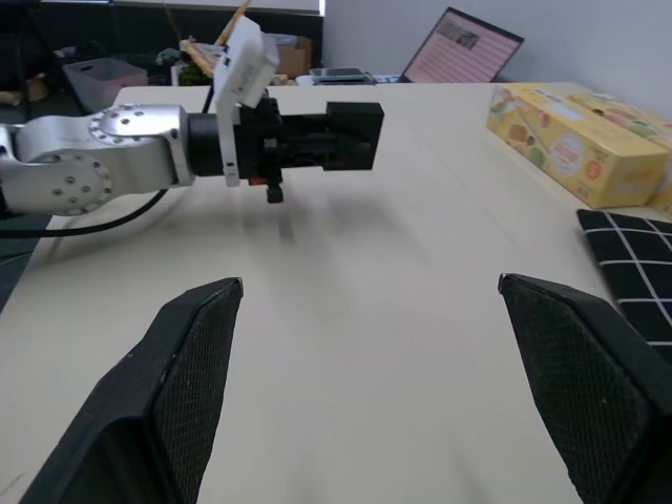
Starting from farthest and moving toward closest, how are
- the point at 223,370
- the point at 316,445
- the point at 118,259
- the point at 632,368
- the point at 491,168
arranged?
the point at 491,168
the point at 118,259
the point at 316,445
the point at 223,370
the point at 632,368

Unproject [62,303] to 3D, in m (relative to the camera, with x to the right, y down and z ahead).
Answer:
(-0.182, 0.035, 0.278)

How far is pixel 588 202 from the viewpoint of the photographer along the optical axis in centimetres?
41.3

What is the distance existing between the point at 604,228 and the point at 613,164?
0.08 m

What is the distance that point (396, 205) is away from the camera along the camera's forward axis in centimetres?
39.4

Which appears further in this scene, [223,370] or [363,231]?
[363,231]

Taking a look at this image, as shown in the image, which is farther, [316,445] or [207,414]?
[316,445]

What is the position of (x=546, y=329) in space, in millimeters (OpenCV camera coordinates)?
(43, 15, 82)

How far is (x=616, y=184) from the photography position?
39.6 centimetres

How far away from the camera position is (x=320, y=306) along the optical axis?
29.1 cm

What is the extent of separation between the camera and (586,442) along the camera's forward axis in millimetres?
69

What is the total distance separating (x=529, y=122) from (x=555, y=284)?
0.46m

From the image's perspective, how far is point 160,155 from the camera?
30.3cm

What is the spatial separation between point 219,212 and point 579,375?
1.083 feet

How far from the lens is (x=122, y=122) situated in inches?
11.73

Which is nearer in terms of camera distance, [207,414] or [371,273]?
[207,414]

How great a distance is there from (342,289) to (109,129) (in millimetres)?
201

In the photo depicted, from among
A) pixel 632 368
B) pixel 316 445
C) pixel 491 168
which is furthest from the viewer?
pixel 491 168

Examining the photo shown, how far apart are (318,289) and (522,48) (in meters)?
0.85

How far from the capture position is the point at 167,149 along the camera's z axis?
303 mm

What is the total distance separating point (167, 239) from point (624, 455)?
1.063ft

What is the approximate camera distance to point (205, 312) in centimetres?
7.8

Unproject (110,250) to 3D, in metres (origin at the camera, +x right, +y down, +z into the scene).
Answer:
(-0.170, -0.001, 0.318)
